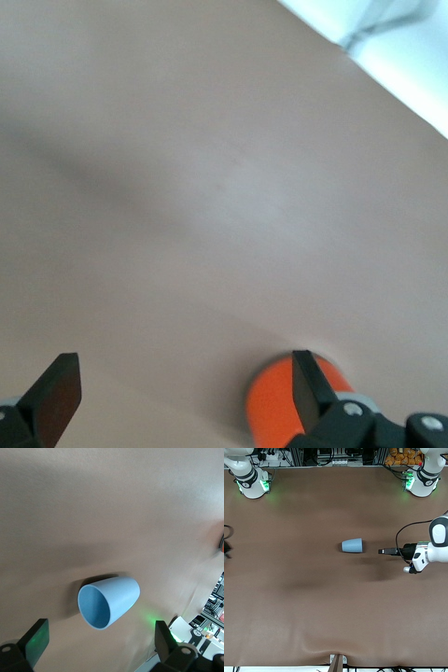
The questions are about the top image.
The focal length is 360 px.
Relative to my gripper, is the can @ (278, 411) on the left or the right? Tell me briefly. Answer: From what I can see, right.
Tell me how much farther the gripper must advance to line up with the can @ (278, 411). Tell me briefly. Answer: About 32.6 cm, forward only.
Gripper frame: the can @ (278, 411)'s up/down offset from the tool axis? Tell me briefly. Answer: That's 24.7 cm down, gripper frame.
